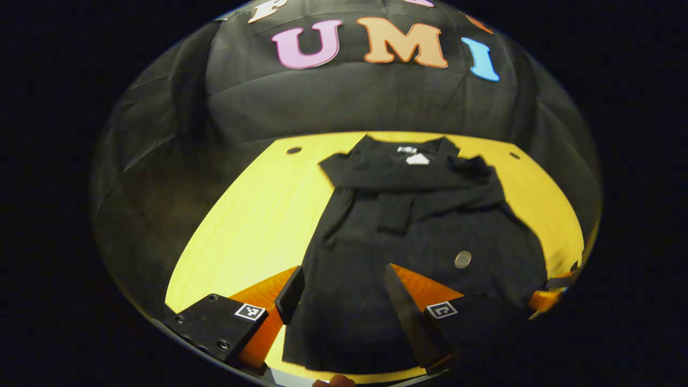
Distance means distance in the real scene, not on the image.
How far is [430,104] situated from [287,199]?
0.636m

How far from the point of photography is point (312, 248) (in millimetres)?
213

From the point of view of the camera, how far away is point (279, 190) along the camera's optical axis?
337mm

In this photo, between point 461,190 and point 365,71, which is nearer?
point 461,190

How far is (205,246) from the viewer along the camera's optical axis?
225 millimetres

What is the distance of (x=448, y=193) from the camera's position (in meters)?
0.226

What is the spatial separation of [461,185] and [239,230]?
0.389 m

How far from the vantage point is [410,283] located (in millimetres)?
99

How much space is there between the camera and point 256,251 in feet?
0.728

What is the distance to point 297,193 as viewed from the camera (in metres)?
0.321

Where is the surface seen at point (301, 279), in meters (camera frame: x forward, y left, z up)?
(0.126, 0.037, -0.082)

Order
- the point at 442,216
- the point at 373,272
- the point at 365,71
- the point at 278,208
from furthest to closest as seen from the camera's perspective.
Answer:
the point at 365,71
the point at 278,208
the point at 442,216
the point at 373,272

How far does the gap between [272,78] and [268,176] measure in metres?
0.505

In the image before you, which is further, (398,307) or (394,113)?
(394,113)

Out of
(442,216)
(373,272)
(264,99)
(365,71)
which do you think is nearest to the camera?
(373,272)

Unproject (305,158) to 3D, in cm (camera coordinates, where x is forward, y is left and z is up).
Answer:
(44.0, 10.4, 11.5)

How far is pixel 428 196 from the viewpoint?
235 mm

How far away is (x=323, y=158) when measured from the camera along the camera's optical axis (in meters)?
0.424

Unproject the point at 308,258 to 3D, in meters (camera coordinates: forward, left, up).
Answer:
(0.204, 0.046, -0.092)

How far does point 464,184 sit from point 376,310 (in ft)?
0.804

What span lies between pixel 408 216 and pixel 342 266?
0.386 feet

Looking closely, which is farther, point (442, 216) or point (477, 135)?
point (477, 135)

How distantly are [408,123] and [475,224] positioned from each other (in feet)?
1.766
